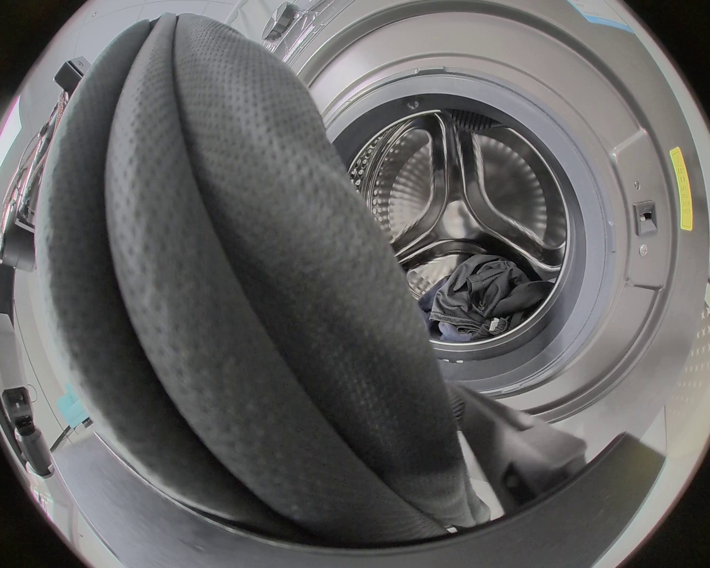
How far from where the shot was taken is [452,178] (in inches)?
13.25

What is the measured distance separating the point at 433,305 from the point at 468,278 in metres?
0.09

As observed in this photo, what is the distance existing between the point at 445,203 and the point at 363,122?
283mm

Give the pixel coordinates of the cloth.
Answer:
(244,296)

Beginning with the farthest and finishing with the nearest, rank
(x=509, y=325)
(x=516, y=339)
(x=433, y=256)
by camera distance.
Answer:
(x=433, y=256) > (x=509, y=325) > (x=516, y=339)

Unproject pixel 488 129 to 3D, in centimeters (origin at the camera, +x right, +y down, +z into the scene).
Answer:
(26.7, -31.0, 27.0)

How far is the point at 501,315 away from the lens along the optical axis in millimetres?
233

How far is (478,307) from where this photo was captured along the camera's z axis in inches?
11.12

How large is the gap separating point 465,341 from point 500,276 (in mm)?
108

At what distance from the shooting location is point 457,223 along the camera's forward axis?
1.207 ft

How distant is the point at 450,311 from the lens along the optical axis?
1.039 feet

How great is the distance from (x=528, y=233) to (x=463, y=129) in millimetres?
250

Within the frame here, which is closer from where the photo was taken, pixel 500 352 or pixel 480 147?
pixel 500 352

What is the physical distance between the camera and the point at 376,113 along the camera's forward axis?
5.18 inches

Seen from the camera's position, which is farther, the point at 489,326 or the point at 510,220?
the point at 510,220

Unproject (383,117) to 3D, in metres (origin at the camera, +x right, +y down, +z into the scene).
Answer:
(0.025, -0.153, 0.141)

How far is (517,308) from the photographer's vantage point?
21.4cm

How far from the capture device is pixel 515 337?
184 mm

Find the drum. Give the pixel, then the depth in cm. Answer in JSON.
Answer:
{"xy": [481, 296], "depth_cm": 26.7}
